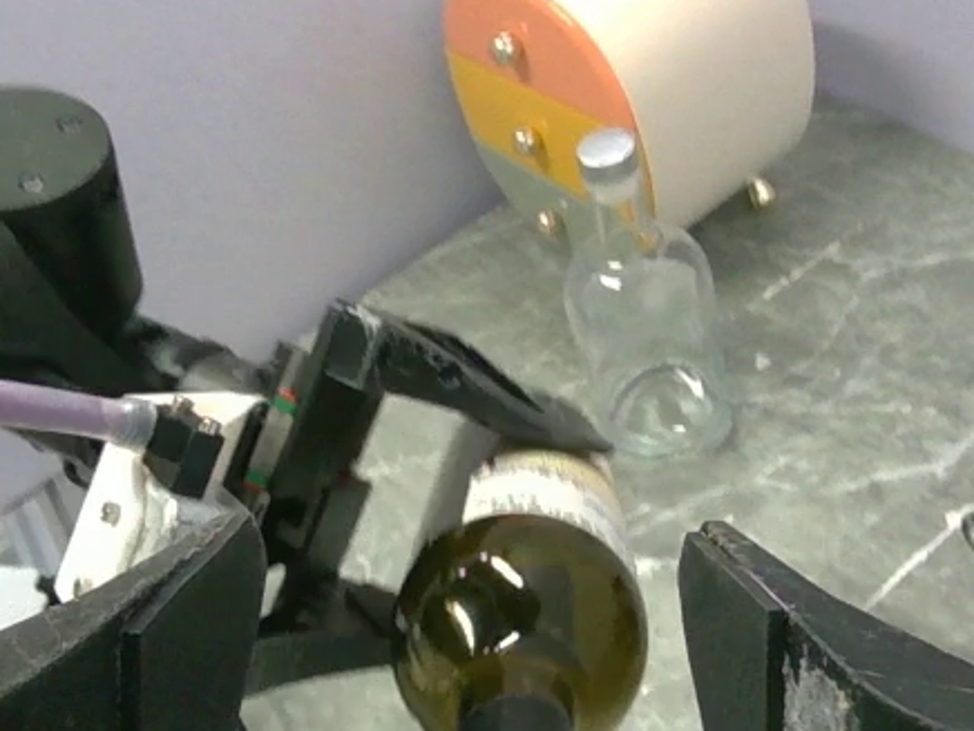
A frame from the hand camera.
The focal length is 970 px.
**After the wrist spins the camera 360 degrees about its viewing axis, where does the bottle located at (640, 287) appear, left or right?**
right

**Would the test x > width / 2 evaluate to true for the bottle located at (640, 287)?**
yes

